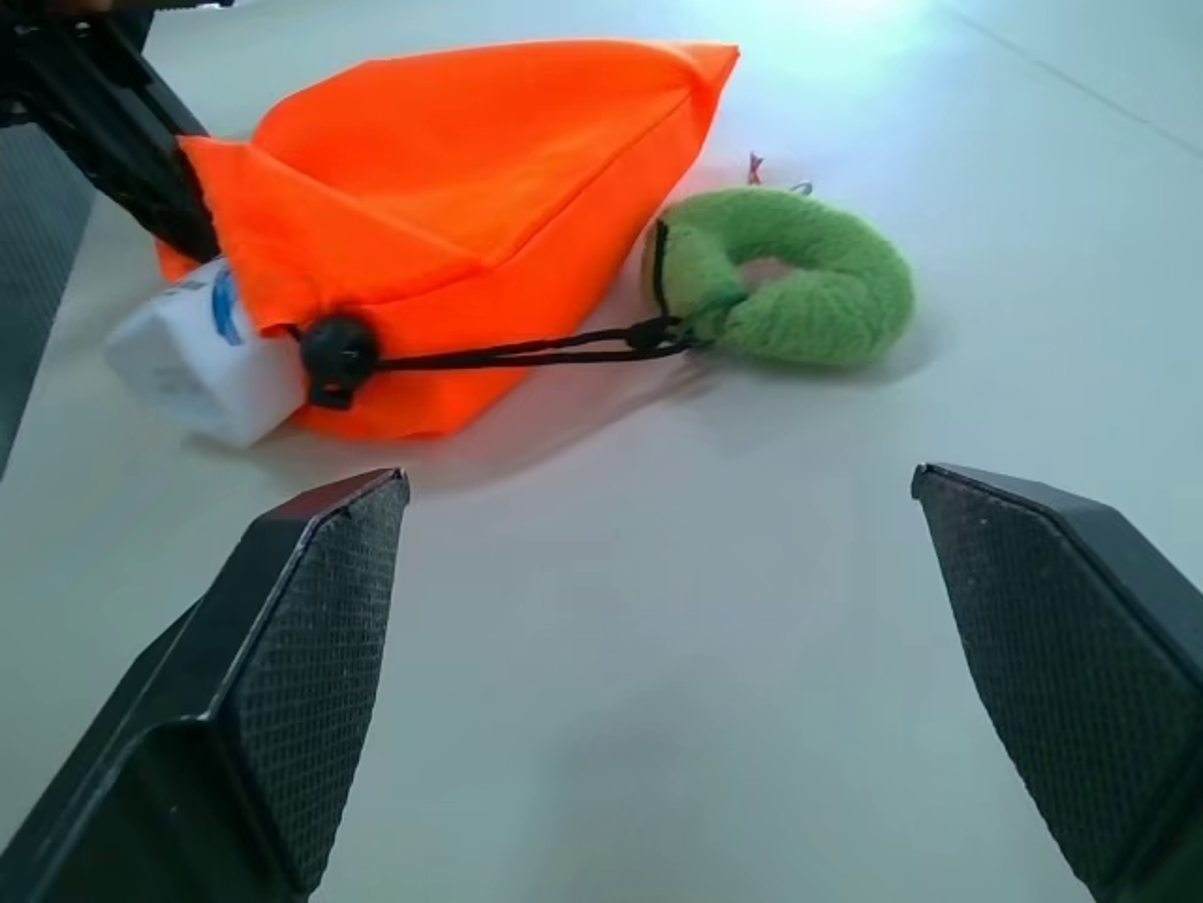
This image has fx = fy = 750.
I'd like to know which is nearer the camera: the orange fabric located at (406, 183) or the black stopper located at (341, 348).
black stopper
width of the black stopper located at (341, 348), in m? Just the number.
0.016
